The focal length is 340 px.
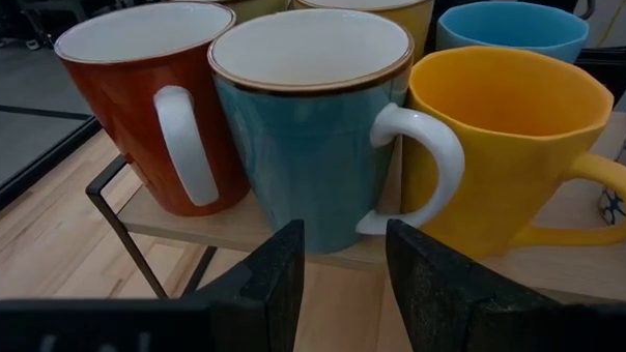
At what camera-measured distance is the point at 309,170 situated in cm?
15.3

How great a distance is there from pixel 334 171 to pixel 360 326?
8.38 inches

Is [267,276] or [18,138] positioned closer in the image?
[267,276]

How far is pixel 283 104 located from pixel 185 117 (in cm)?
5.0

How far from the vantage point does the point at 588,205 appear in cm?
21.7

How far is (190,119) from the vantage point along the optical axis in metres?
0.15

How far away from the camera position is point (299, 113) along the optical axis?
13.0 cm

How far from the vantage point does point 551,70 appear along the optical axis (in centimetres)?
16.8

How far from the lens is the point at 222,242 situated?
22.6cm

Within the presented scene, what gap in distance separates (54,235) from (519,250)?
0.49 metres

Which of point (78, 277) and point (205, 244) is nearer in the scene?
point (205, 244)

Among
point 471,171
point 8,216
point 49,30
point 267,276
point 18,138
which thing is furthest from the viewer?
point 49,30

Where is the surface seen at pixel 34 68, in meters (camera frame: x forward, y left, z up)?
(3.013, 2.485, 0.958)

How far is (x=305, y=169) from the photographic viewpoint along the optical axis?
0.499ft

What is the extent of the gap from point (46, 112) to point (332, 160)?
3035mm

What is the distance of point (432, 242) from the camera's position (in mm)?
85

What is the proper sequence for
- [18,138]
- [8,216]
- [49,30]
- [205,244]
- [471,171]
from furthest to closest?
[49,30]
[18,138]
[8,216]
[205,244]
[471,171]

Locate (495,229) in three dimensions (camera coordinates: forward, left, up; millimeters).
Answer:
(163, -90, -26)

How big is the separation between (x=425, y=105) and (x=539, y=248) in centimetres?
12.5

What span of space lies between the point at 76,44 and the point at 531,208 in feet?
0.79

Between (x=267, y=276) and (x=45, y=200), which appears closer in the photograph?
(x=267, y=276)

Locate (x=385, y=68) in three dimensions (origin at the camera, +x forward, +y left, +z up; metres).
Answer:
(0.130, -0.028, 0.042)

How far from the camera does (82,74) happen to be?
0.512ft
